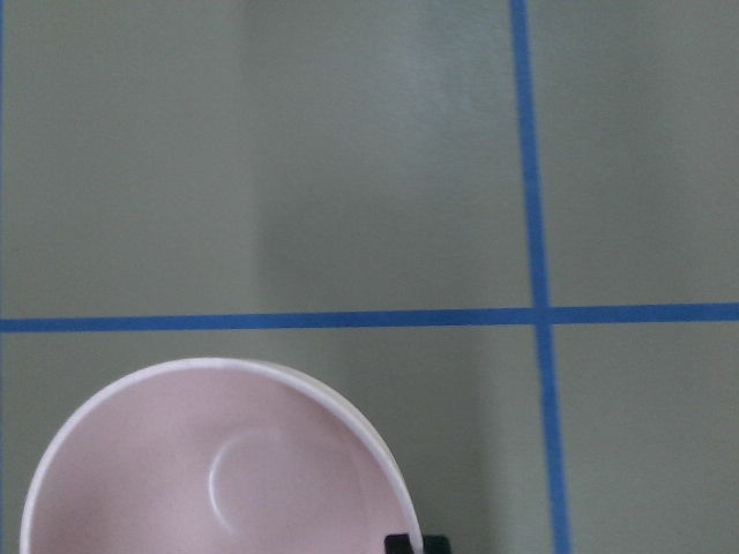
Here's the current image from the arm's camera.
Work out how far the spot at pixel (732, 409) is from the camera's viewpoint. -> 30.0 cm.
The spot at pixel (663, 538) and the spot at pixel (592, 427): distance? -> 7.2 cm.
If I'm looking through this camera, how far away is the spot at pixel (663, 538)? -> 30.5 cm.
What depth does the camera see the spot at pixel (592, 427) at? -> 31.6 cm.
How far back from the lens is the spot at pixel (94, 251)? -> 39.6 cm.
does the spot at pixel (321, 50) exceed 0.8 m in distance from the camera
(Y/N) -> N.
